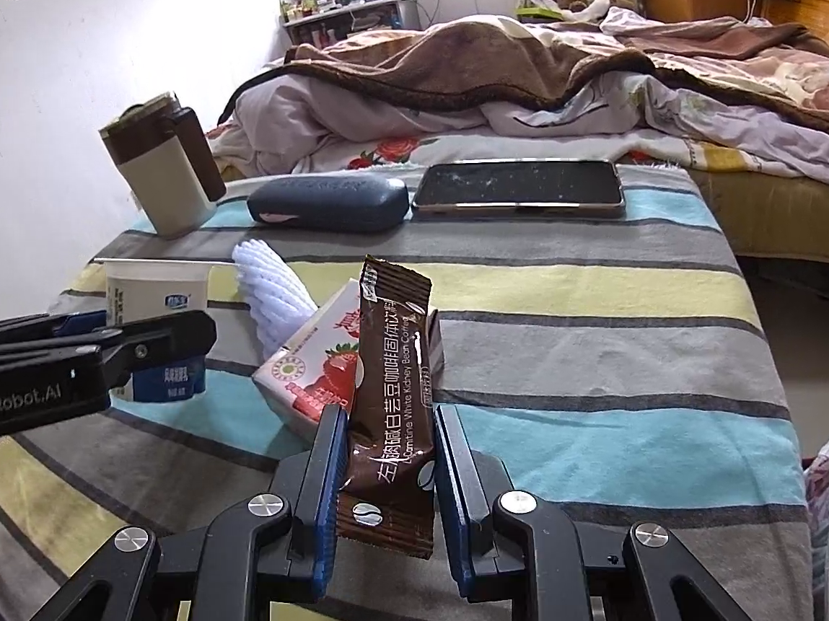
Question: What's the range from the camera to the brown coffee sachet wrapper?
A. 0.021 m
B. 0.045 m
C. 0.097 m
D. 0.010 m
Answer: C

Question: Determine whether the brown coffee sachet wrapper is narrower than 0.008 m.
A. Yes
B. No
Answer: B

Question: What's the camera depth reading for the phone?
A. 0.305 m
B. 0.626 m
Answer: A

